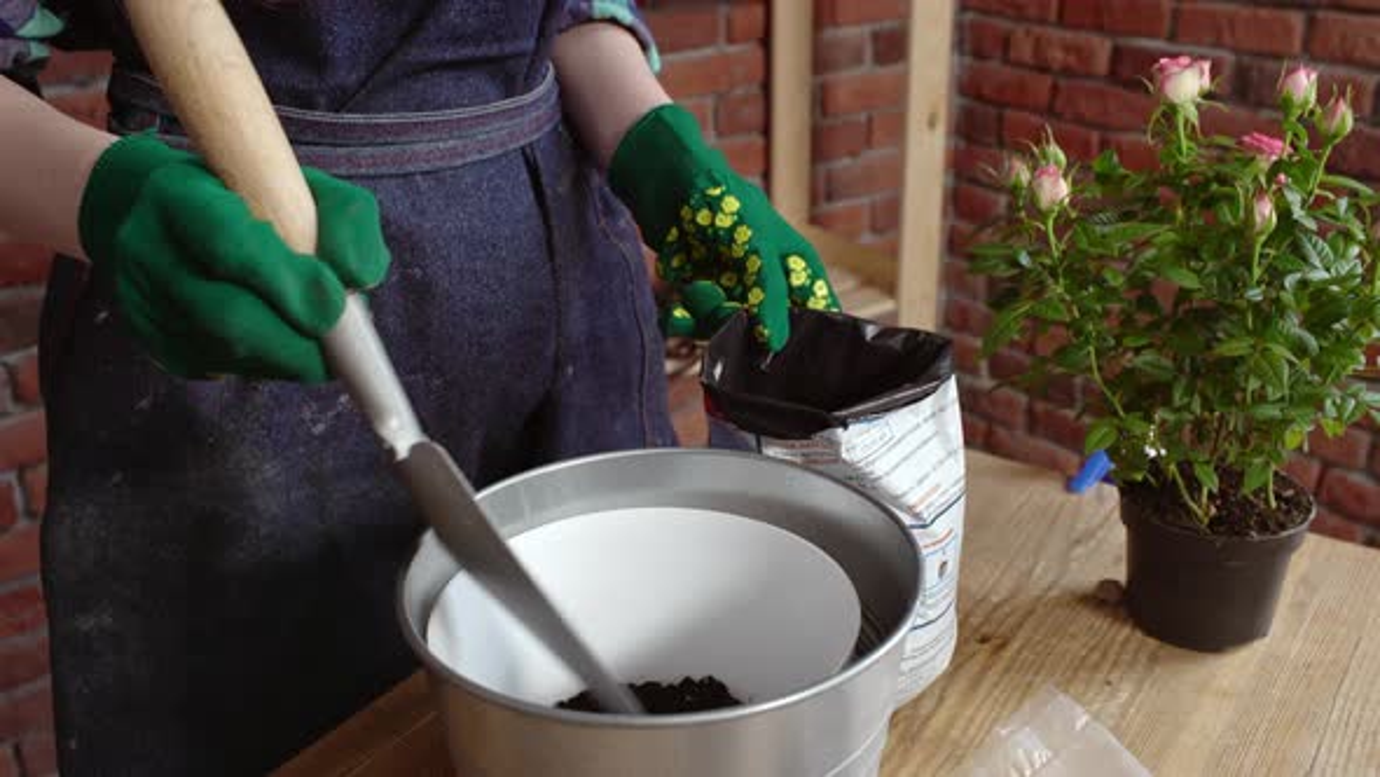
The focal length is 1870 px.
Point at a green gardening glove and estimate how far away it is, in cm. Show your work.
Pixel: (223, 265)
Edge pixels: (80, 214), (342, 307)
Apparent size = sqrt((342 - 80)^2 + (307 - 214)^2) = 278 px
Physical size ≈ 14.4 cm
Distance from the camera = focal length * physical size / apparent size = 1870 * 14.4 / 278 = 96.9 cm
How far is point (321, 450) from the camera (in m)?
1.186
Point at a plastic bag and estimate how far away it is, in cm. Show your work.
Pixel: (861, 441)
Edge pixels: (744, 319), (955, 642)
Apparent size = sqrt((955 - 744)^2 + (642 - 319)^2) = 386 px
Physical size ≈ 22.1 cm
Distance from the camera = focal length * physical size / apparent size = 1870 * 22.1 / 386 = 107.1 cm
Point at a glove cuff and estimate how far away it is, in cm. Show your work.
Pixel: (660, 167)
Edge pixels: (644, 239), (679, 106)
Apparent size = sqrt((679 - 644)^2 + (239 - 106)^2) = 138 px
Physical size ≈ 9.2 cm
Distance from the camera = focal length * physical size / apparent size = 1870 * 9.2 / 138 = 124.7 cm
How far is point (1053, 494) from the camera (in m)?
1.295
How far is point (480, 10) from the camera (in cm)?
117.7
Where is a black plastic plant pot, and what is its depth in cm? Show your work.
Pixel: (1203, 581)
Edge pixels: (1128, 569), (1280, 588)
Apparent size = sqrt((1280 - 1128)^2 + (588 - 569)^2) = 153 px
Physical size ≈ 9.2 cm
Distance from the camera = focal length * physical size / apparent size = 1870 * 9.2 / 153 = 112.4 cm
